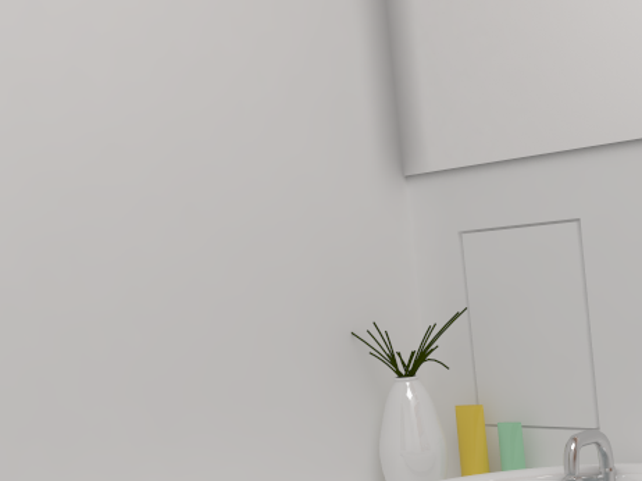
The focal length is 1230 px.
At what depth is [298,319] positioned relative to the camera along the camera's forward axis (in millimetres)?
1979

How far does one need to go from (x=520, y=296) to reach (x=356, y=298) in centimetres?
27

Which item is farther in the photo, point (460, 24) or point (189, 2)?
point (460, 24)

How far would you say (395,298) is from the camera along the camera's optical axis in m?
2.15

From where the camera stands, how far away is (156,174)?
1801 millimetres

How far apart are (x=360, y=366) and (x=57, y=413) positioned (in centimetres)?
60

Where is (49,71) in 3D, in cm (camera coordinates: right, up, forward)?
(-37, 23, 169)

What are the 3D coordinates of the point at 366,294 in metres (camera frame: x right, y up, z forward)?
(0.08, -0.09, 2.10)

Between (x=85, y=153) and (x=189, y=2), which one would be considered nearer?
(x=85, y=153)

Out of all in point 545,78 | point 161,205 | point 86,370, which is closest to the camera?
point 86,370

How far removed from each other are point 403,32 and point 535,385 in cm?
65

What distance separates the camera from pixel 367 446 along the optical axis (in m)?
2.07

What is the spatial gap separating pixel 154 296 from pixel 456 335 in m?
0.60

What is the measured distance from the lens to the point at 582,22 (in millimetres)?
1913

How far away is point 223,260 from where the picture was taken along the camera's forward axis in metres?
1.88

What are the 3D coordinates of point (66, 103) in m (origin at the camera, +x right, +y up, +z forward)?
(-0.35, 0.19, 1.70)

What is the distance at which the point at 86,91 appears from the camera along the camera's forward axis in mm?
1728

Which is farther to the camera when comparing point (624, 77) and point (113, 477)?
point (624, 77)

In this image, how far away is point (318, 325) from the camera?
201cm

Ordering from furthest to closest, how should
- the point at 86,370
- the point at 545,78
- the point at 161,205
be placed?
the point at 545,78 → the point at 161,205 → the point at 86,370

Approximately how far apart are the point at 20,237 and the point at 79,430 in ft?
0.91

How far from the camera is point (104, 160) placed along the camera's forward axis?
5.71ft

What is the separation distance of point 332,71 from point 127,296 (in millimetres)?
574
